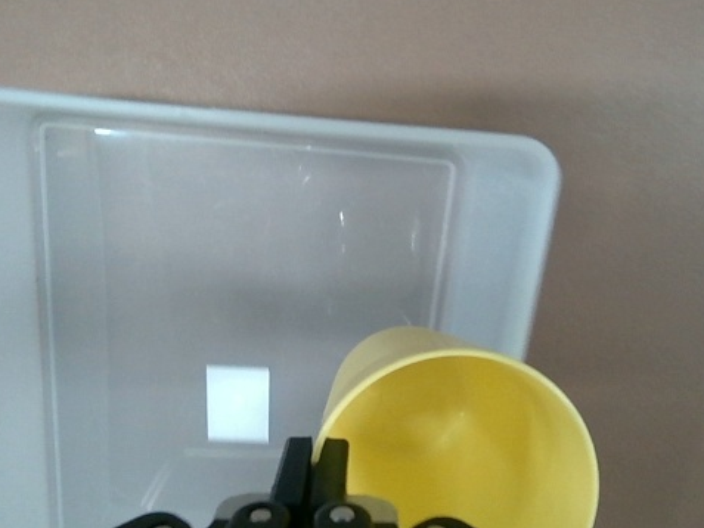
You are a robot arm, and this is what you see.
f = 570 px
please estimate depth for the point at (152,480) ~33.1 cm
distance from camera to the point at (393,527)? ~12.1 cm
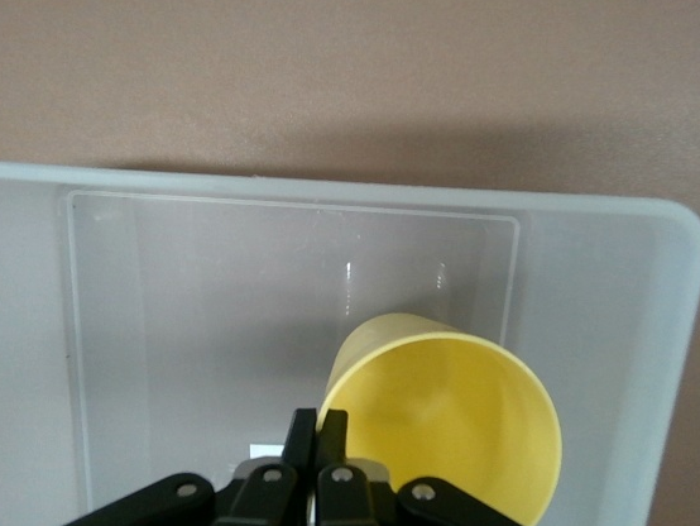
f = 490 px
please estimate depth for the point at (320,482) ~11.4 cm
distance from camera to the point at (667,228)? ~13.0 cm
